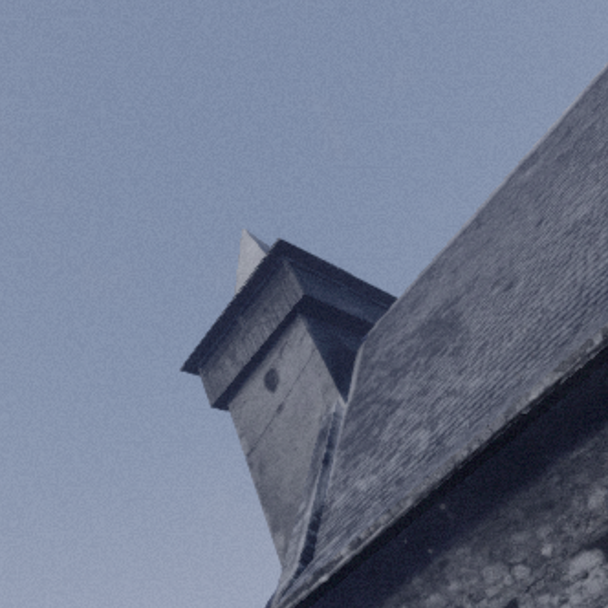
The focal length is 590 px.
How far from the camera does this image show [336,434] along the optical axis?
1035cm

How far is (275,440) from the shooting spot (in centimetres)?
1242

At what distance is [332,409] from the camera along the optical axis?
11.2 meters

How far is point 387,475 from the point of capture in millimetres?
7359

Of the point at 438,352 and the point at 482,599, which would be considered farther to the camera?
the point at 438,352

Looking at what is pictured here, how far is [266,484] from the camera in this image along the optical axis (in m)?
12.2

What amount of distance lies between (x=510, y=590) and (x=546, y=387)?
203cm

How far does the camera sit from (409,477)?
6750 millimetres

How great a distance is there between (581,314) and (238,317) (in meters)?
9.61

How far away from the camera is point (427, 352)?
9.23 m

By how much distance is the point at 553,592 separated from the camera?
507 cm

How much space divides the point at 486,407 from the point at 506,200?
5921mm

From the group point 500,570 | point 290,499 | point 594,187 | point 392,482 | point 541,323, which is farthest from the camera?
point 290,499

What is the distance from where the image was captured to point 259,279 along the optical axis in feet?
46.7

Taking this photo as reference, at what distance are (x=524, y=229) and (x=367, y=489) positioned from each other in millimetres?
4693

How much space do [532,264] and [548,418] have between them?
2947 millimetres

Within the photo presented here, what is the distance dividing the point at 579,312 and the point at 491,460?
5.80 feet

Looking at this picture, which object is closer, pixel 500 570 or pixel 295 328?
pixel 500 570

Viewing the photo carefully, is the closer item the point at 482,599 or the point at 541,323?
the point at 482,599

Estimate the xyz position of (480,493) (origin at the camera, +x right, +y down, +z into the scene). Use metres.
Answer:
(1.85, 2.00, 5.91)

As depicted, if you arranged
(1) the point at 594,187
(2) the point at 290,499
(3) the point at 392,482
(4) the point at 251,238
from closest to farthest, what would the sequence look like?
(3) the point at 392,482 < (1) the point at 594,187 < (2) the point at 290,499 < (4) the point at 251,238

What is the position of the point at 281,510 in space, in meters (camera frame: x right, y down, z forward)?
(-0.46, 4.28, 11.61)

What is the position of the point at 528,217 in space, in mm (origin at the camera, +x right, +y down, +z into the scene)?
(3544, -1302, 9469)
